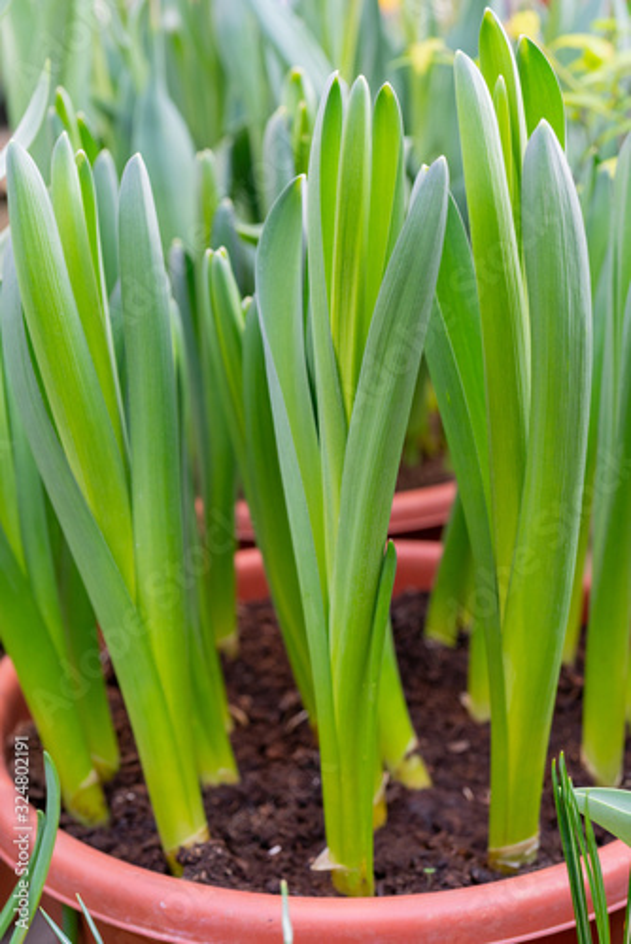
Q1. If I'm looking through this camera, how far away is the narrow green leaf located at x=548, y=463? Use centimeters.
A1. 49.4

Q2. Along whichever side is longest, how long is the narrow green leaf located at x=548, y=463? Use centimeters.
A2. 21.0

